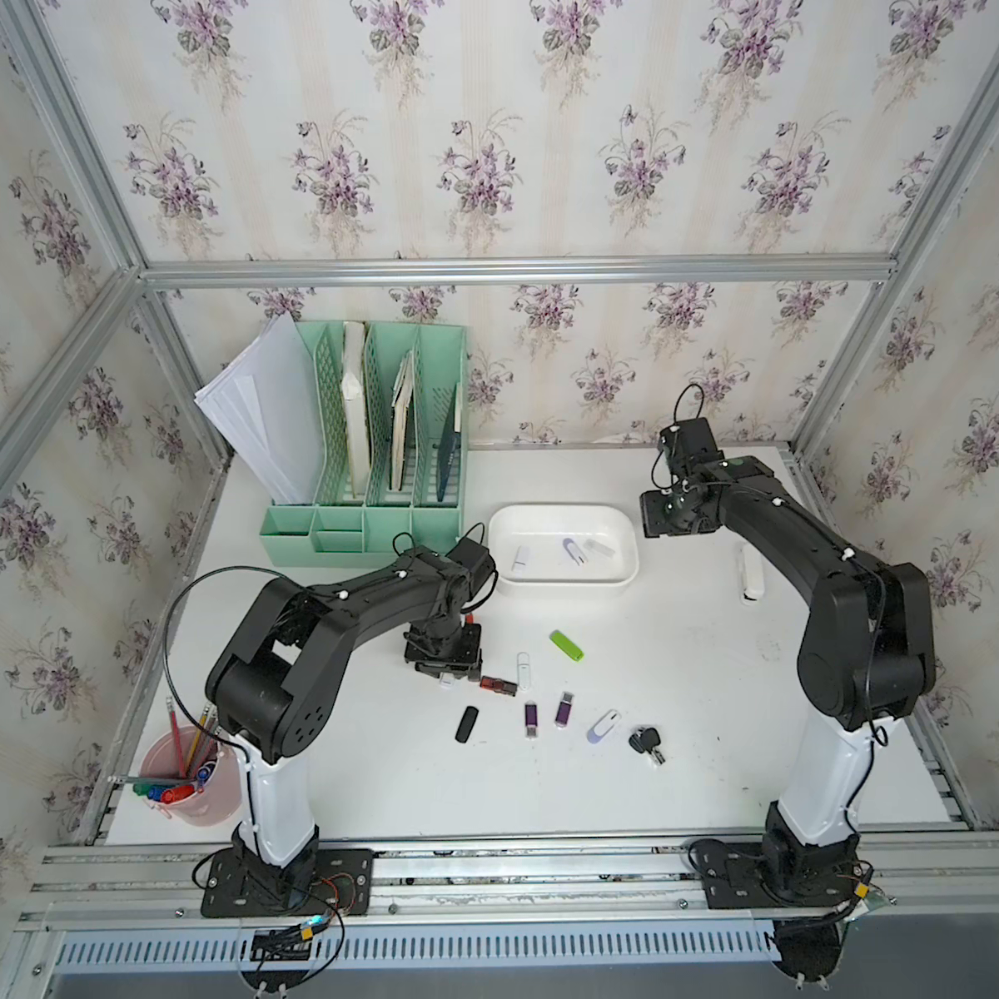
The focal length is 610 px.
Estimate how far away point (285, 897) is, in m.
0.659
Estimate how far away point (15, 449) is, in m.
0.686
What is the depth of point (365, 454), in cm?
104.8
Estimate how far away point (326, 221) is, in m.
0.931
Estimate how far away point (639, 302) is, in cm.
105.5
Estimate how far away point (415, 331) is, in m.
1.052
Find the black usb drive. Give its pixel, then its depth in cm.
(467, 723), 87.4 cm
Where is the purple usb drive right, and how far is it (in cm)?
(563, 720), 88.0 cm
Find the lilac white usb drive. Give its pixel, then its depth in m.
(598, 730), 0.867 m
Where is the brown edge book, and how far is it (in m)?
(406, 385), 1.027 m
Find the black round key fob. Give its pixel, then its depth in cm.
(645, 739), 83.2 cm
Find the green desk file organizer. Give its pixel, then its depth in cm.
(390, 414), 101.4 cm
